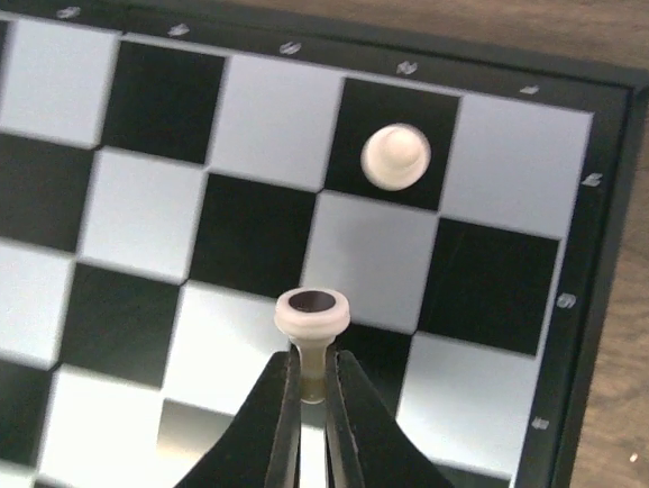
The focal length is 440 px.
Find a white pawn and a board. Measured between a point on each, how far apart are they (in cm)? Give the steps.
White pawn: pixel (312, 316), depth: about 9.3 cm
Board: pixel (157, 175), depth: about 12.1 cm
Gap in the image plane: about 5.3 cm
Depth gap = 12.1 - 9.3 = 2.8 cm
Straight-line distance = sqrt(gap in the image plane^2 + depth gap^2) = sqrt(5.3^2 + 2.8^2) = 6.0 cm
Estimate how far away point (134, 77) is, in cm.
12.2
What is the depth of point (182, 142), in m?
0.12
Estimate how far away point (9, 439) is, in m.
0.12
